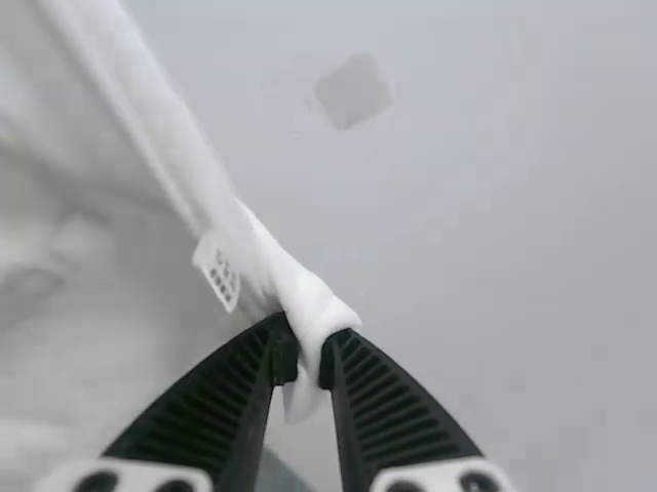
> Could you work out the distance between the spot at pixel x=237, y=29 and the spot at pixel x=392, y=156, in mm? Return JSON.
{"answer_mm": 165}
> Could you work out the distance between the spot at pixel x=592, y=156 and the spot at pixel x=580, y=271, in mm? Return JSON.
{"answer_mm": 116}
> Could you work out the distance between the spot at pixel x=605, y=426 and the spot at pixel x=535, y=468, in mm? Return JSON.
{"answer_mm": 100}
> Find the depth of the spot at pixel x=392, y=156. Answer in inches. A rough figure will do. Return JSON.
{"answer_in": 16}
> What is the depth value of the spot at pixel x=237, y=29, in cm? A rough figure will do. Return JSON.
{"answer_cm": 37}
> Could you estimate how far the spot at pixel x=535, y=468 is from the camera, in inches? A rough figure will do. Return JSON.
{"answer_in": 23}
